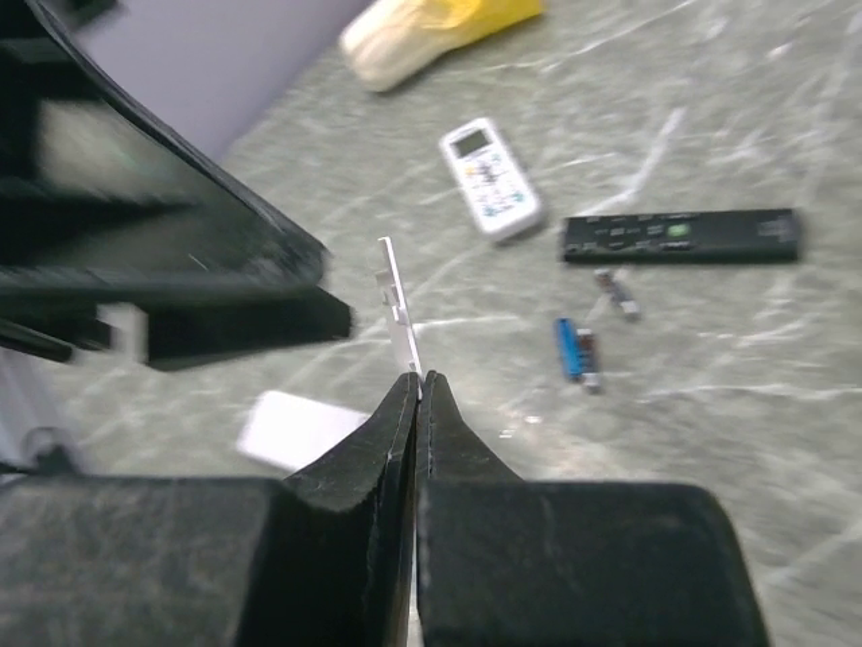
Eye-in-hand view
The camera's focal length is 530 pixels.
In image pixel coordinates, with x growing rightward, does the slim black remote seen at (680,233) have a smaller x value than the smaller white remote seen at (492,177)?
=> no
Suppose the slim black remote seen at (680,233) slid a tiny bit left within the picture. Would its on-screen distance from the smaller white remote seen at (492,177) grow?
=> no
